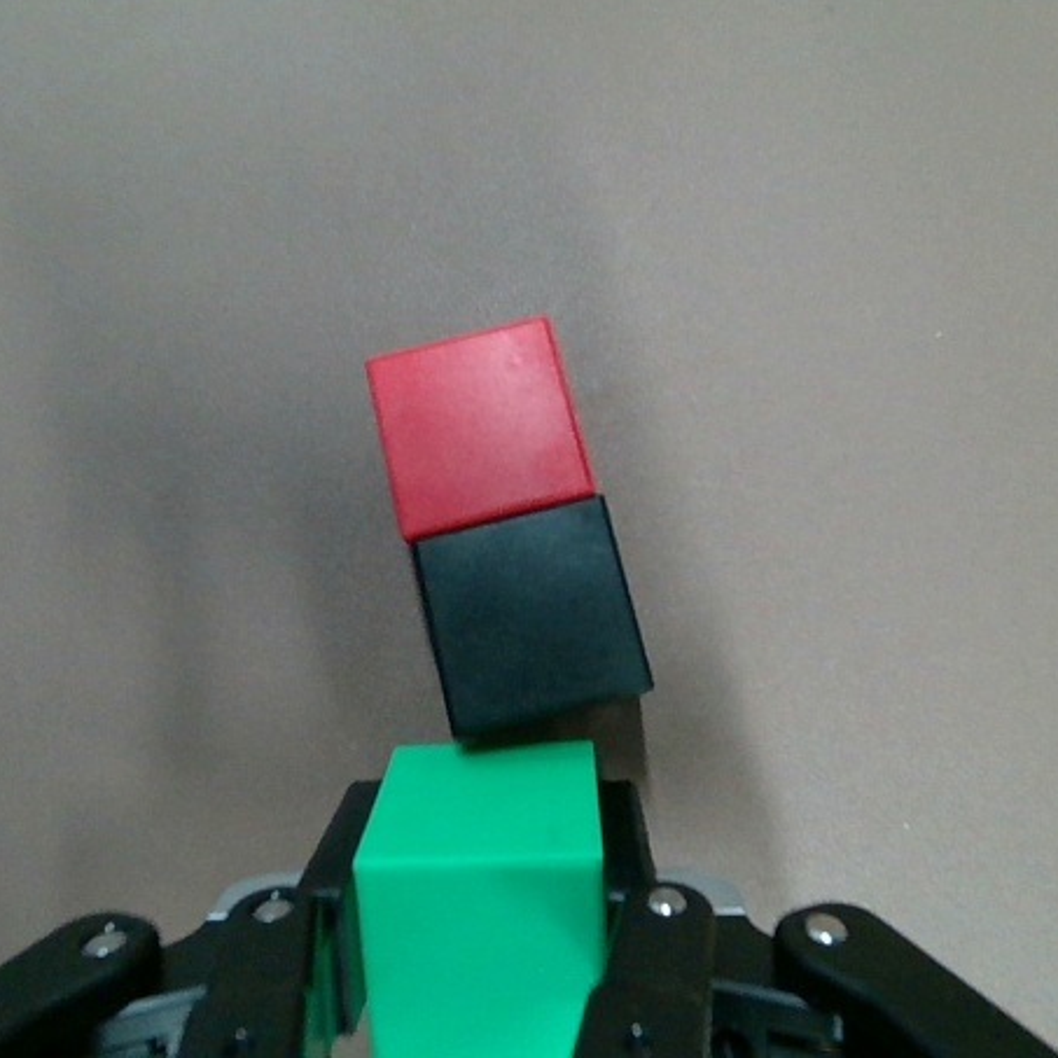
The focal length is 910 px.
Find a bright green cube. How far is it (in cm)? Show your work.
Position in the image: (482, 848)
Opposite edges: (361, 903), (604, 899)
Apparent span = √((604 - 361)² + (903 - 899)²) = 243 px
Actual span ≈ 3.4 cm
Depth = focal length × actual span / apparent span = 910 × 3.4 / 243 = 12.7 cm
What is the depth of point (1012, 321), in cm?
20.0
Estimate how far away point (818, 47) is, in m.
0.219
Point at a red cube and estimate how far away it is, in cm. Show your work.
Position in the image: (482, 440)
Opposite edges: (385, 451), (570, 404)
Apparent span = √((570 - 385)² + (451 - 404)²) = 191 px
Actual span ≈ 3.3 cm
Depth = focal length × actual span / apparent span = 910 × 3.3 / 191 = 15.7 cm
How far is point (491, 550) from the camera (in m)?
0.149
